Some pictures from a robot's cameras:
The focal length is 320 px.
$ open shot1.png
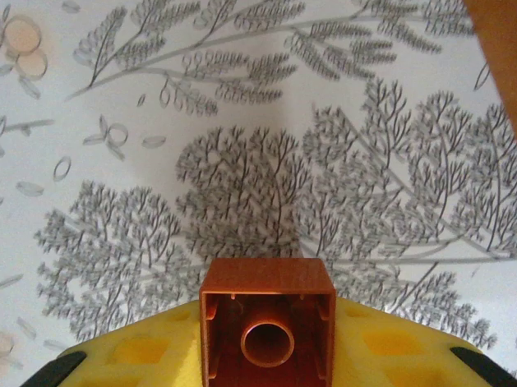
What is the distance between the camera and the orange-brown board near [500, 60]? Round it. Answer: It's 8 centimetres away.
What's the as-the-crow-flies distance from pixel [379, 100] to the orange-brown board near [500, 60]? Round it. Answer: Around 3 centimetres, point to point.
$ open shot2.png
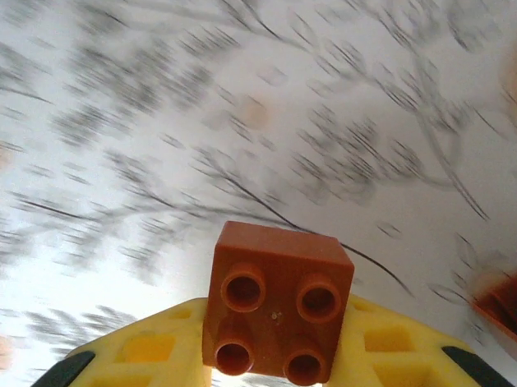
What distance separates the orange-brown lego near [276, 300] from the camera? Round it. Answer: Somewhere near 7 centimetres.
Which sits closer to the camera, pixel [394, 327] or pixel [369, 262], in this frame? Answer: Looks like pixel [394, 327].
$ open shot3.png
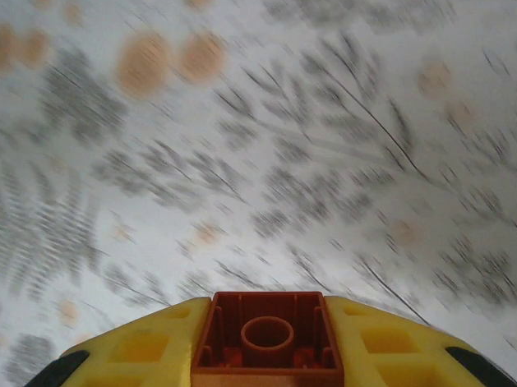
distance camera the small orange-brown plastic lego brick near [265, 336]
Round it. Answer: Maybe 9 centimetres.
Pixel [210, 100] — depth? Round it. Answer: Estimated at 18 centimetres.
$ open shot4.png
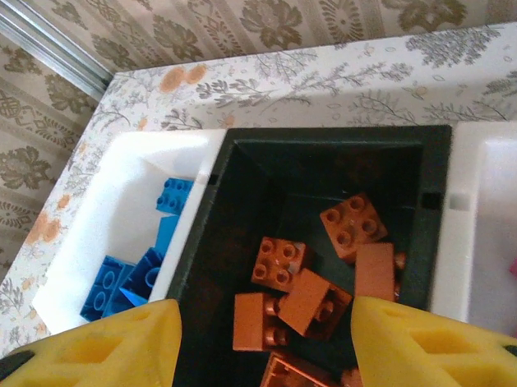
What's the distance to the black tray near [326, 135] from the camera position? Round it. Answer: Looks like 16 centimetres.
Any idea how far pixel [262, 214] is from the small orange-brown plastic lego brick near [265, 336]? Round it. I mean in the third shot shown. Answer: About 8 centimetres, straight-line.
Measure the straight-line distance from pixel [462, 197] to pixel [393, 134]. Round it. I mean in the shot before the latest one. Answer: Best guess: 4 centimetres.
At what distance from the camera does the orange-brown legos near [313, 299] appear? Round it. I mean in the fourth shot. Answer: Roughly 17 centimetres.
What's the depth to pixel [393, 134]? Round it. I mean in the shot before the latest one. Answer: Around 14 centimetres.
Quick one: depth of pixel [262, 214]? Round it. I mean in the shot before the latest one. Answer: Close to 16 centimetres.
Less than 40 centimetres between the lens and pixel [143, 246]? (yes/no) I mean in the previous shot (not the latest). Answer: Yes.
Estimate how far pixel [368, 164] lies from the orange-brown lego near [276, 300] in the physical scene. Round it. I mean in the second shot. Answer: My estimate is 5 centimetres.
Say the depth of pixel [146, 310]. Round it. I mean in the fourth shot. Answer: Around 8 centimetres.
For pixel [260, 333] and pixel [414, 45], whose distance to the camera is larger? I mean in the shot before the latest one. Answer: Pixel [414, 45] is further.
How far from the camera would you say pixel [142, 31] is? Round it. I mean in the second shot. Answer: 11 centimetres from the camera.
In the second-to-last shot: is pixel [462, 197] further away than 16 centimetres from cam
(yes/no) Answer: No.
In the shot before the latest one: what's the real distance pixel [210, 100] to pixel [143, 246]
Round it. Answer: Somewhere around 9 centimetres.
